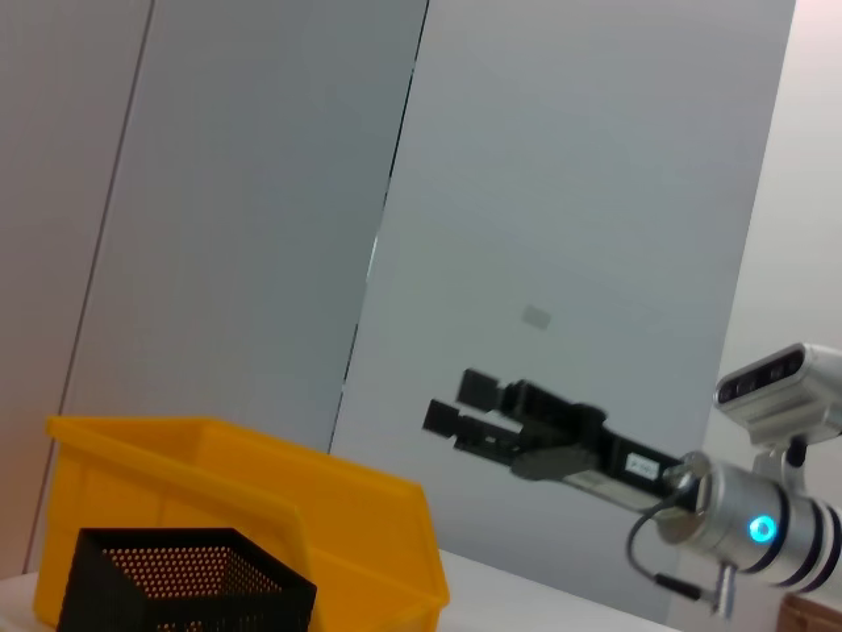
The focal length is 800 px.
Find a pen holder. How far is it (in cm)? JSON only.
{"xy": [183, 579], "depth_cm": 35.0}
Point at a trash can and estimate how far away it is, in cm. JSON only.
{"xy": [262, 515], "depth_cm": 38.6}
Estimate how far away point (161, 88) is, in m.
0.57
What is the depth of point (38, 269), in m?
0.50
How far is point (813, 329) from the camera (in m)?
2.32
